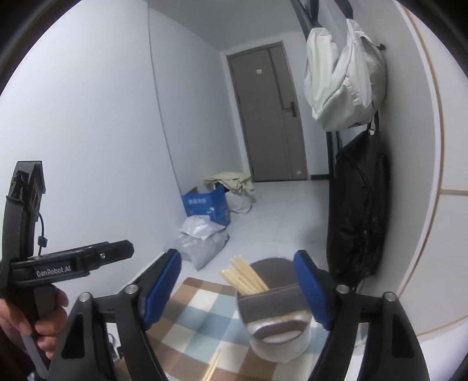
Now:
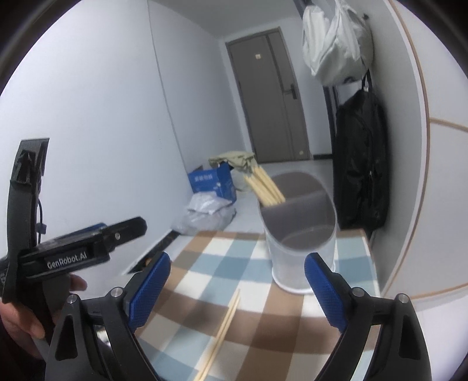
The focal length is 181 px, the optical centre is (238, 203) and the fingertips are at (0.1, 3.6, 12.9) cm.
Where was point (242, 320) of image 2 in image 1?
[220, 378]
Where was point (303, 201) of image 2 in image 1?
[281, 292]
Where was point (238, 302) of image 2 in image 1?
[218, 362]
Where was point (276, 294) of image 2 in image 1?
[252, 358]
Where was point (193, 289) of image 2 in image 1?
[178, 342]
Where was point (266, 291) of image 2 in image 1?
[243, 355]
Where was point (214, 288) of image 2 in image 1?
[197, 344]
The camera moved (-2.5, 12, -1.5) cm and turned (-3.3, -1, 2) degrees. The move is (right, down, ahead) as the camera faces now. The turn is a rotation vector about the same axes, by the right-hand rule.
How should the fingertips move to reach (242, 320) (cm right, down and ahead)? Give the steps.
Same point in image 1: (220, 378)
Lens distortion: too large to triangulate
Estimated depth ≈ 24.4 cm
Right of the camera ≈ 0.7 cm
Down from the camera ≈ 18.6 cm
From the fingertips = (right, down, depth) - fingertips = (0.7, 18.6, 24.4) - (0.1, 3.6, 12.9) = (0.6, 15.0, 11.5) cm
Between the fingers? no
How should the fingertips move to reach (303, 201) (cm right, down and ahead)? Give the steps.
Same point in image 1: (281, 292)
Lens distortion: too large to triangulate
Estimated depth ≈ 26.1 cm
Right of the camera ≈ 9.9 cm
Down from the camera ≈ -0.2 cm
From the fingertips = (right, down, depth) - fingertips = (9.9, -0.2, 26.1) - (0.1, 3.6, 12.9) = (9.8, -3.8, 13.2) cm
Between the fingers? no
